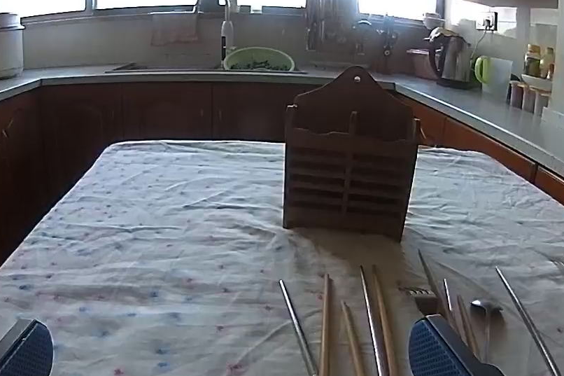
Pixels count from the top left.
the brown wooden utensil holder near (351, 138) width (centimetres) ... 14.3
the wooden chopstick near (324, 347)-the brown wooden utensil holder near (351, 138) closer to camera ... wooden chopstick
